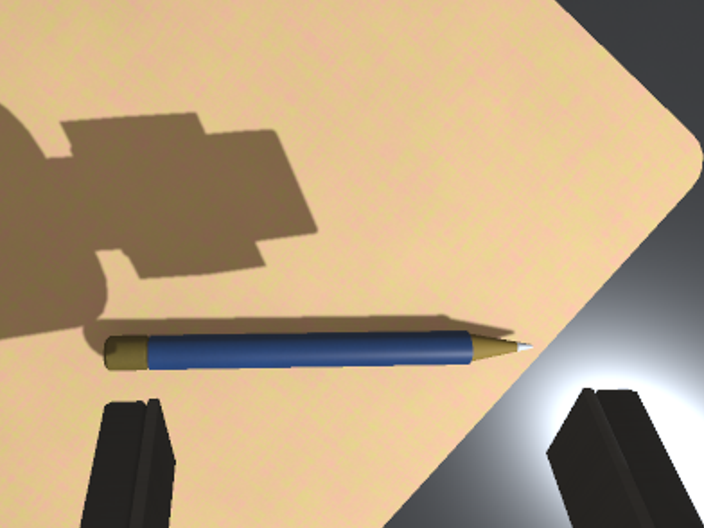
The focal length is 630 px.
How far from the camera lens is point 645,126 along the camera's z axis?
0.189 metres

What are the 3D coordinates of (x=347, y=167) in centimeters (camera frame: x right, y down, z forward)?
(-0.2, -2.7, 17.6)

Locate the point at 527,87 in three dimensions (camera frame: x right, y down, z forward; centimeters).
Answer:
(4.8, -5.0, 18.1)

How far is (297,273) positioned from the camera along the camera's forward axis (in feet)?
0.589

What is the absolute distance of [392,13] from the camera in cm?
17.1

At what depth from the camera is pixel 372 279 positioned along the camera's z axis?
0.184 meters

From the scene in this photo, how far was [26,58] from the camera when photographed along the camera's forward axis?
156mm

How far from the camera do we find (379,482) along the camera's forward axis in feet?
0.643

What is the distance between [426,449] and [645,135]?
11.1 cm

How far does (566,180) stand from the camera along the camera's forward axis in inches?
7.41

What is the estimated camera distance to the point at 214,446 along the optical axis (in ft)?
0.607
